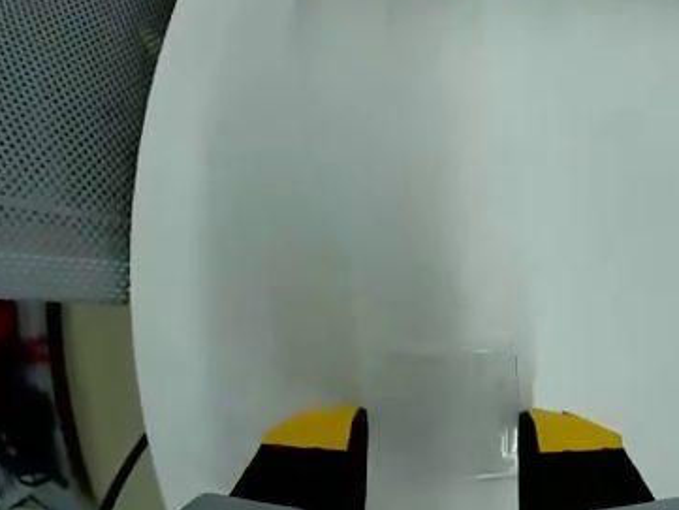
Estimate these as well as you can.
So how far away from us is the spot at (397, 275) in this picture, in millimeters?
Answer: 129
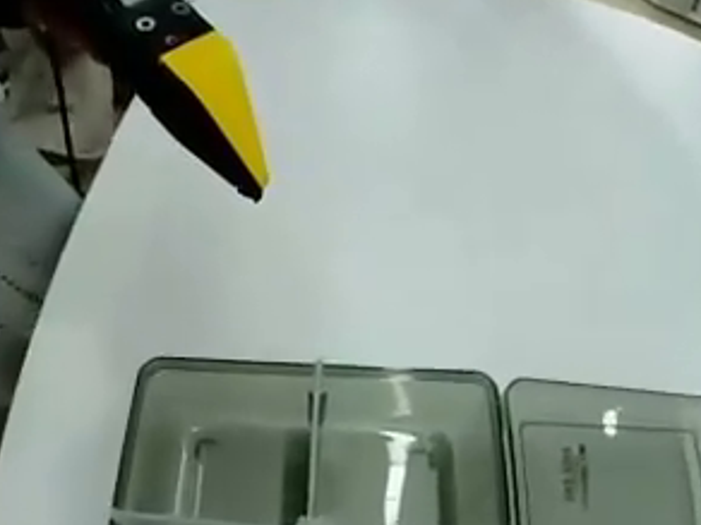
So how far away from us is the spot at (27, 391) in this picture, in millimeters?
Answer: 190
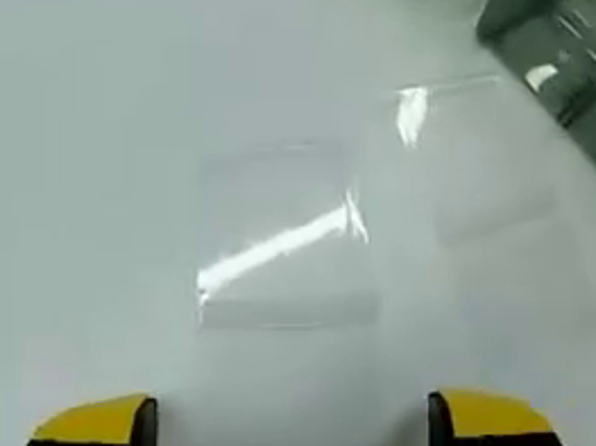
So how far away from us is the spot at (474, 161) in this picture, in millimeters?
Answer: 166
